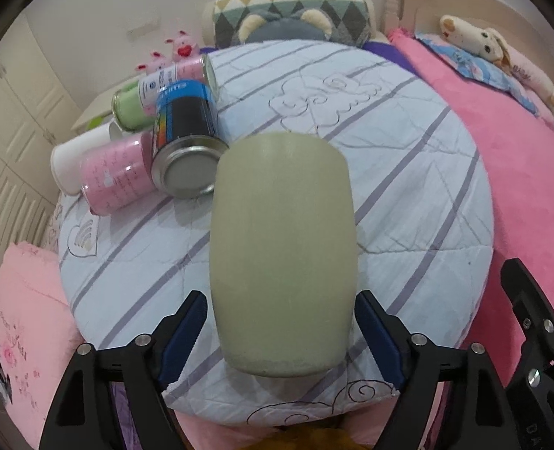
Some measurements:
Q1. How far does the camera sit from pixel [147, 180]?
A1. Along the camera's viewing axis, pixel [147, 180] is 16 centimeters out.

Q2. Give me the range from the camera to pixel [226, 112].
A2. Pixel [226, 112] has a depth from the camera of 23 centimeters.

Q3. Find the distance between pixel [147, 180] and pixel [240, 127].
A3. Between pixel [147, 180] and pixel [240, 127], the distance is 11 centimeters.

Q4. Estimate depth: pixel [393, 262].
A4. In camera coordinates, pixel [393, 262] has a depth of 13 centimeters.

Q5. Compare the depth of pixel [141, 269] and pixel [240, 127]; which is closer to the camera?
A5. Looking at pixel [141, 269] and pixel [240, 127], the camera sits closer to pixel [141, 269].

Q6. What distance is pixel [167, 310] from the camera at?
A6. Looking through the camera, pixel [167, 310] is about 14 centimeters away.

